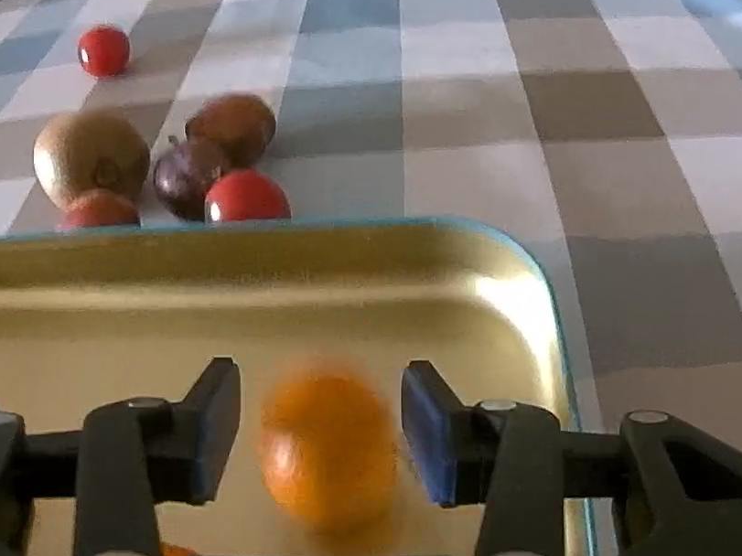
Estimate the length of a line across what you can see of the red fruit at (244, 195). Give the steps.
Actual size ≈ 3.0 cm
Opposite edges: (207, 197), (285, 193)
Size in the image = √((285 - 207)² + (197 - 193)²) = 78 px
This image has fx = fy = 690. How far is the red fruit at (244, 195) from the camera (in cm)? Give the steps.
Distance from the camera = focal length × actual size / size in the image = 690 × 3.0 / 78 = 26.5 cm
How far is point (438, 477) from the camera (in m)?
0.096
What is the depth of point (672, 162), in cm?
28.7
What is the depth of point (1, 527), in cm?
6.5
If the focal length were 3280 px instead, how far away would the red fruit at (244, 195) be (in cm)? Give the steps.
Distance from the camera = focal length × actual size / size in the image = 3280 × 3.0 / 78 = 126.2 cm
